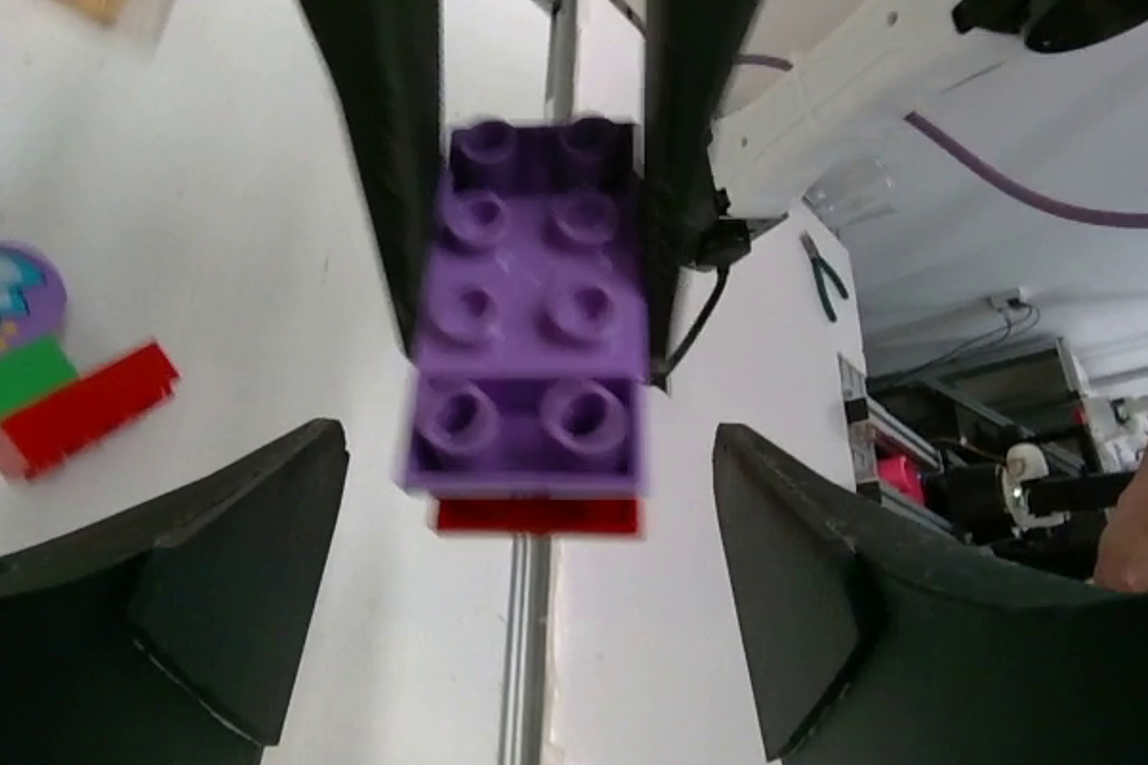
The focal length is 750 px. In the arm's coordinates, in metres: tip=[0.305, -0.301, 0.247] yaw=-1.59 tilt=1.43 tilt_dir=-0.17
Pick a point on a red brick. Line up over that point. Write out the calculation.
Red brick: pixel (538, 516)
Spot straight below the gripper: (118, 586)
Offset right in the image ≈ -0.020 m, ignoring height (the point only appears right of the landing spot because of the viewpoint)
Offset up in the image ≈ -0.024 m, ignoring height (the point only appears above the landing spot because of the viewpoint)
Image right, in the arm's axes = (cos(yaw), sin(yaw)) = (cos(-1.59), sin(-1.59)) = (-0.019, -1.000)
Image up, in the arm's axes = (-sin(yaw), cos(yaw)) = (1.000, -0.019)
Move = offset right * image right + offset up * image up = -0.020 * (-0.019, -1.000) + (-0.024) * (1.000, -0.019) = (-0.024, 0.020) m
Target = tip + move = (0.305, -0.301) + (-0.024, 0.020) = (0.281, -0.281) m
Length of the move = sqrt((-0.024)^2 + 0.020^2) = 0.031 m
Lined up before the move (within 0.02 m)? 0.031 >= 0.02, so no
